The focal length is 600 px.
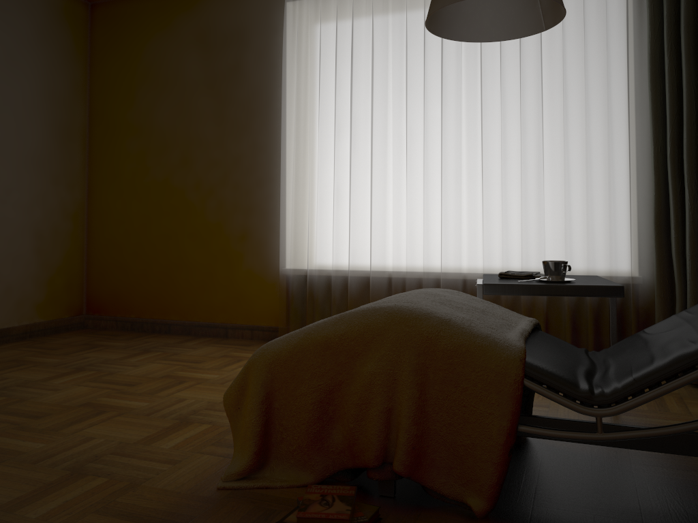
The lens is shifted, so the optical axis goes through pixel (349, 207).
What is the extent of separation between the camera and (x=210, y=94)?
4182 millimetres

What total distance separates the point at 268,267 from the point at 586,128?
2116 mm

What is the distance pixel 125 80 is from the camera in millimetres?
4456

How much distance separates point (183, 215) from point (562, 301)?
2.56 meters

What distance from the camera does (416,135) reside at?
3.56 m

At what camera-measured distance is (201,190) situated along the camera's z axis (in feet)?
13.7

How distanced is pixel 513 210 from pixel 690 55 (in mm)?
1132

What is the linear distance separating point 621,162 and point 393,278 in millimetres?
1399

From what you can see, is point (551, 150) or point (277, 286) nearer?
point (551, 150)

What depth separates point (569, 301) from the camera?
10.4 ft

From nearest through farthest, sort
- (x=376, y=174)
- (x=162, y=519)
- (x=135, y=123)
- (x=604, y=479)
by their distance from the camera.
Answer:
1. (x=162, y=519)
2. (x=604, y=479)
3. (x=376, y=174)
4. (x=135, y=123)

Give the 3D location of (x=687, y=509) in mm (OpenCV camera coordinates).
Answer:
(871, 777, 1549)

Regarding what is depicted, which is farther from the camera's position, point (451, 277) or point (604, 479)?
point (451, 277)

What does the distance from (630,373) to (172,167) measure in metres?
3.46

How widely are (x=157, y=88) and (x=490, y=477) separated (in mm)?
3680

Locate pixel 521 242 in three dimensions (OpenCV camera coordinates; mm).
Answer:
(944, 190, 3288)

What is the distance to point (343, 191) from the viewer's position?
3714mm

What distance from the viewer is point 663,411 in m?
2.39

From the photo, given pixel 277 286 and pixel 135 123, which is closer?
pixel 277 286

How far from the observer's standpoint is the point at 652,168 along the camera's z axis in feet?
9.82

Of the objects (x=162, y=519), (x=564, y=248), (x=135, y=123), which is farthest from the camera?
(x=135, y=123)

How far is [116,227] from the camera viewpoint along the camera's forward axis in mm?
4434

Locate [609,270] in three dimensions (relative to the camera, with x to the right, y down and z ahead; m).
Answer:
(1.36, 0.33, 3.14)
